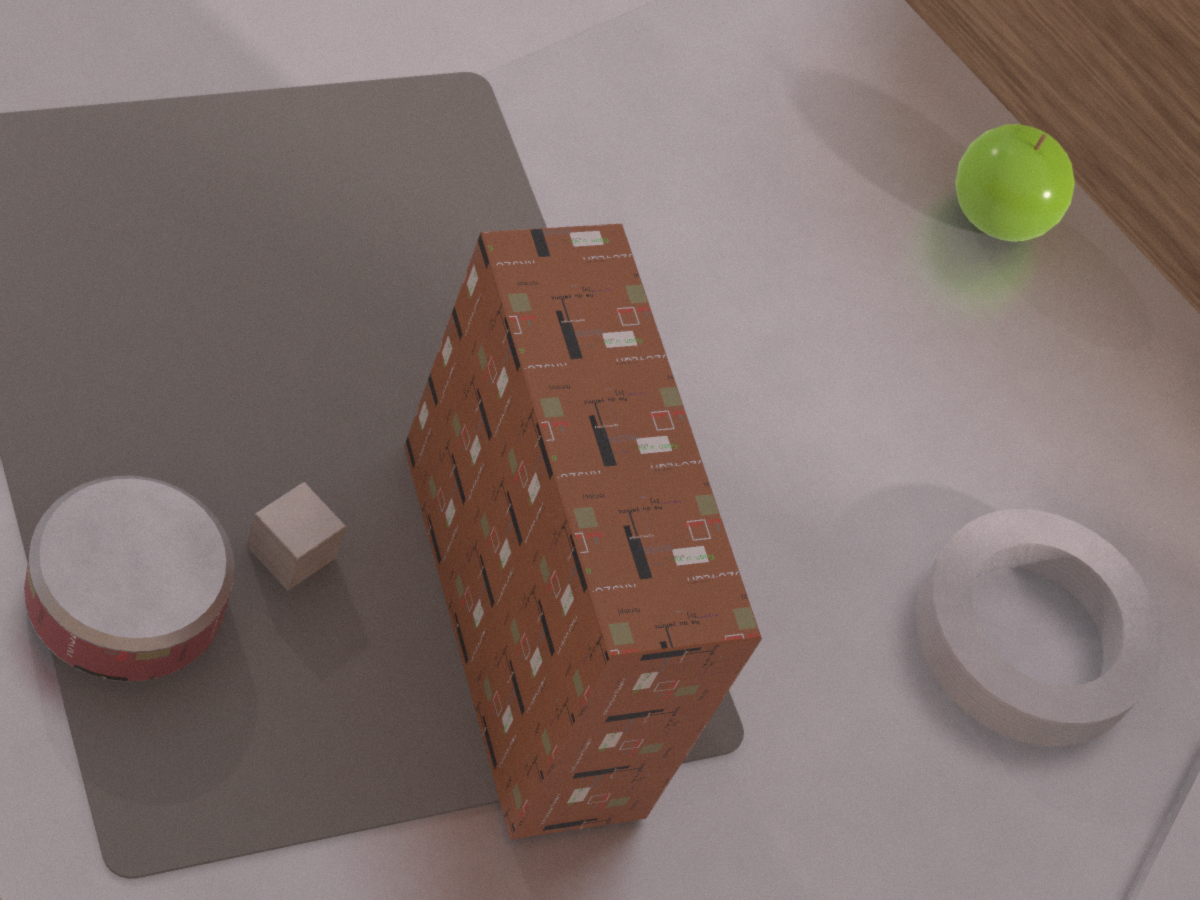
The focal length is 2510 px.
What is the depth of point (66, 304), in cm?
114.6
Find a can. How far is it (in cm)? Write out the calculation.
Pixel: (128, 578)
Edges: (102, 678), (152, 478)
Size in pixels = √((152 - 102)² + (678 - 478)²) = 206 px
Real size ≈ 8.8 cm
Distance = focal length · real size / size in pixels = 2510 · 8.8 / 206 = 107.2 cm
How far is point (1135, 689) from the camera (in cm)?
115.7
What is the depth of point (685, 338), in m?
1.233
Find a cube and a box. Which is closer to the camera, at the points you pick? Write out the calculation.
Cube: at (295, 536), depth ≈ 107.8 cm
Box: at (574, 531), depth ≈ 95.2 cm
Comparison: 95.2 < 107.8
Answer: box
